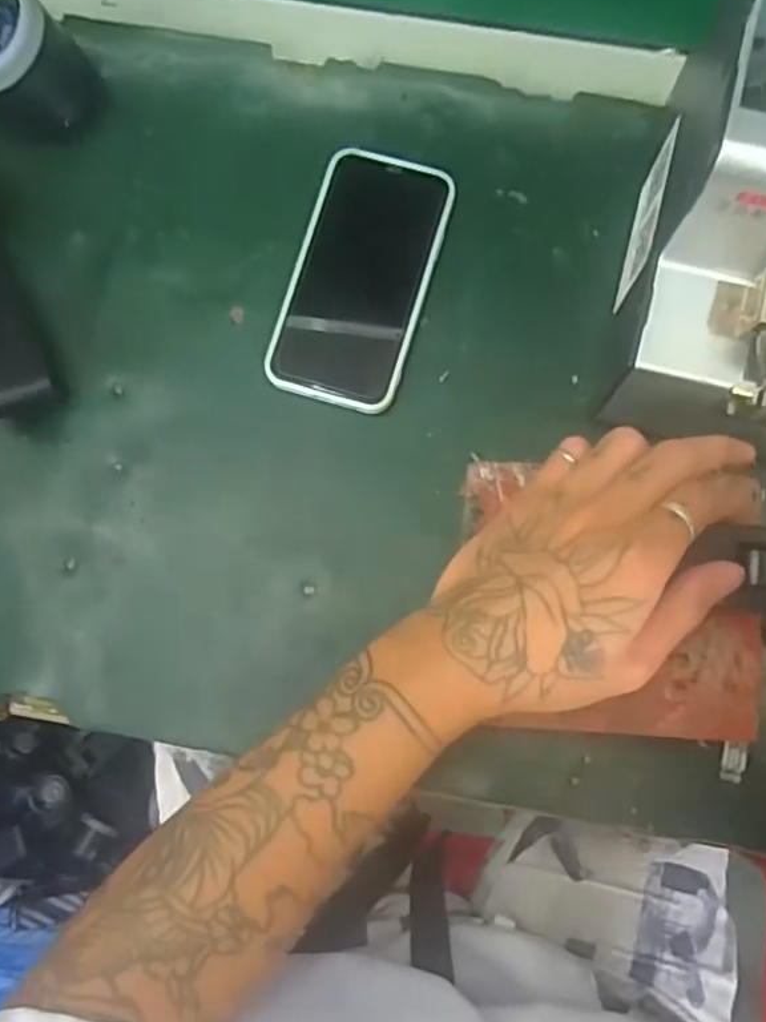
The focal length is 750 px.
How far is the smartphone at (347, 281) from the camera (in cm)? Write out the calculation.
Edge pixels: (399, 159), (323, 401)
Real size across the view ≈ 14.1 cm
Size in the image = √((399 − 323)² + (401 − 159)²) = 254 px
Distance from the camera = focal length × real size / size in the image = 750 × 14.1 / 254 = 41.6 cm
